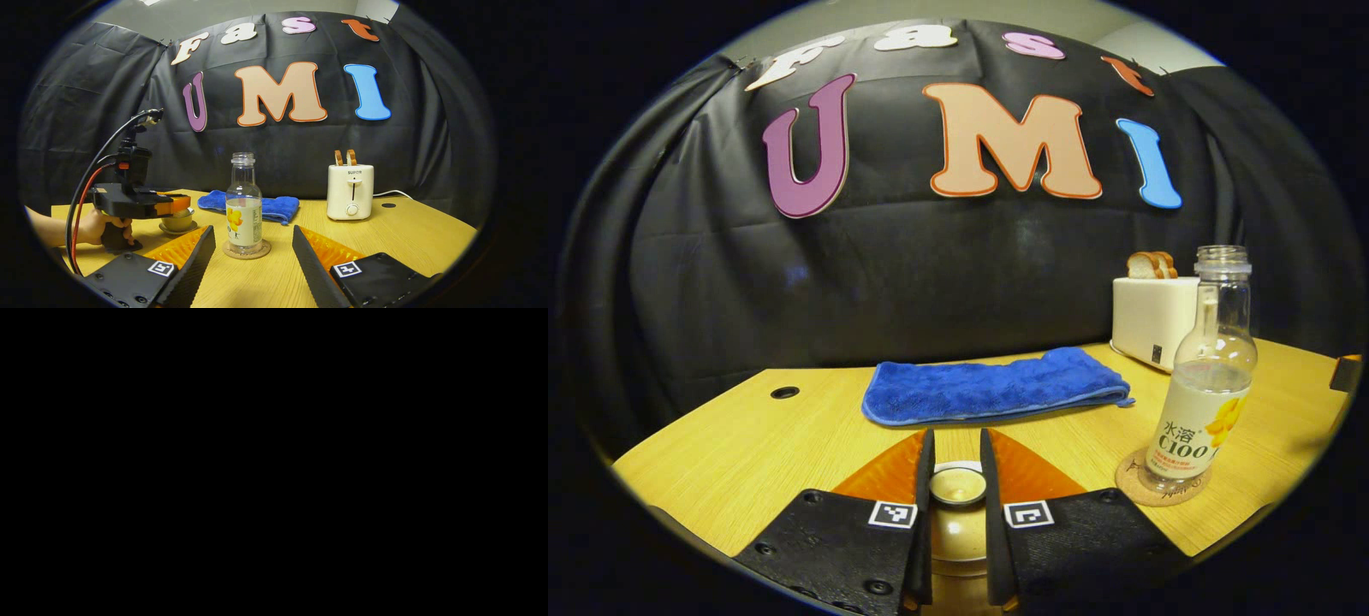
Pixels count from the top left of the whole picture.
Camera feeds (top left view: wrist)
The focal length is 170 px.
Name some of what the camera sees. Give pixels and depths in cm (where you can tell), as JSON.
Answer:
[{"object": "teacup", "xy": [176, 223], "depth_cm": 27.9}, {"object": "bottle", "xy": [244, 211], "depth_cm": 23.9}, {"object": "white toaster", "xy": [351, 192], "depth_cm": 37.5}, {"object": "wooden table", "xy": [418, 235]}]

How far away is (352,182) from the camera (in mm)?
366

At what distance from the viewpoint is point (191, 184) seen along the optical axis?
0.76m

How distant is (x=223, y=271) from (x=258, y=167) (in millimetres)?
515

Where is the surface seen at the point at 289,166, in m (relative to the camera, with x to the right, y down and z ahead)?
(0.062, 0.055, 0.649)

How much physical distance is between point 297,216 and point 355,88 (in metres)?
0.61

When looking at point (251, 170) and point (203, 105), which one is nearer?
point (251, 170)

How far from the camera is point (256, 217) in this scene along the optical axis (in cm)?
24.8

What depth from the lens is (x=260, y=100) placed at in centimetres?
65.1

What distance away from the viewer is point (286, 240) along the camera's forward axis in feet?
1.02

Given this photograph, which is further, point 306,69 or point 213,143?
point 213,143

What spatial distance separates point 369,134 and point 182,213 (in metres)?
0.69

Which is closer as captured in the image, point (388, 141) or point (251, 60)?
point (388, 141)

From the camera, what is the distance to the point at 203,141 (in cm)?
73.1

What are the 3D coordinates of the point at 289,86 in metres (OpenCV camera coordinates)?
(0.069, -0.321, 0.620)

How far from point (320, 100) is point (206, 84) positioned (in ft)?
1.88

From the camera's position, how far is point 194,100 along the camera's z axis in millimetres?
704

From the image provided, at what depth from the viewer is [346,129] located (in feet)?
1.92
